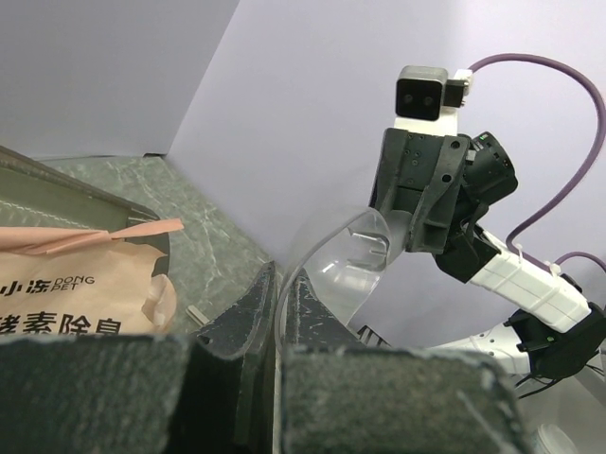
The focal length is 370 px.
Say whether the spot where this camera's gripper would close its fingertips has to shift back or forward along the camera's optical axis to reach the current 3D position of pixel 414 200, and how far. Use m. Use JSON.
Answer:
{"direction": "forward", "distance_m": 0.175}

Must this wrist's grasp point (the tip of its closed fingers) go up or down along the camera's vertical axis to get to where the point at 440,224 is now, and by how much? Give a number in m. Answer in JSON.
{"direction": "up", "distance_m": 0.022}

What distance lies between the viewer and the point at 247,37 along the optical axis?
0.86 metres

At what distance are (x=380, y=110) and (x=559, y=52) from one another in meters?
0.32

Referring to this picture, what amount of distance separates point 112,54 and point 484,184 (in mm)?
708

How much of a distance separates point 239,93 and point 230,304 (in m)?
0.51

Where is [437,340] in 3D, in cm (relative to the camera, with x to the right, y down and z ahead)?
(32.0, 26.3, 86.8)

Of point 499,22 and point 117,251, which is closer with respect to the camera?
point 117,251

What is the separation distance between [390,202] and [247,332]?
0.828 feet

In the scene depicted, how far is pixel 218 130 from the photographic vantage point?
0.95 metres

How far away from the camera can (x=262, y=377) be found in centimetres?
4.5

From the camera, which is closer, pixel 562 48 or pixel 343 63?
pixel 562 48

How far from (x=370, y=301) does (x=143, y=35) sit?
0.76 metres

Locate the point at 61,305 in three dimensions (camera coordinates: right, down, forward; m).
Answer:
(-0.203, 0.064, 0.309)

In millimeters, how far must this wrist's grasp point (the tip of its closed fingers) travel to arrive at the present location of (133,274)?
239

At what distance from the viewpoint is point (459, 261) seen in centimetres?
42.4

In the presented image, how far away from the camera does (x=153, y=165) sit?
0.95 m

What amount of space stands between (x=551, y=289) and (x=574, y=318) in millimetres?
57

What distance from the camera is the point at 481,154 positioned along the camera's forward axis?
0.37m

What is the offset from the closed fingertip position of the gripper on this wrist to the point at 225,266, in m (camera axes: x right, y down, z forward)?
(-0.159, 0.062, 0.657)

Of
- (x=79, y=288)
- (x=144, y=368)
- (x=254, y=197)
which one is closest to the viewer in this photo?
(x=144, y=368)

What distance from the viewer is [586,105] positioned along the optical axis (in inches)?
25.18

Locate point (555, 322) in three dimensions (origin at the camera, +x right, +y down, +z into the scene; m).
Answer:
(0.336, 0.123, 0.485)

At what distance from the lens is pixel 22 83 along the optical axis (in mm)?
624

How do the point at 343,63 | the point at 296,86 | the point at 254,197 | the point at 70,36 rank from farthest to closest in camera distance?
the point at 254,197, the point at 296,86, the point at 343,63, the point at 70,36

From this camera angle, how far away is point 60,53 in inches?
25.02

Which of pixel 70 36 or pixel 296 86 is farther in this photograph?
pixel 296 86
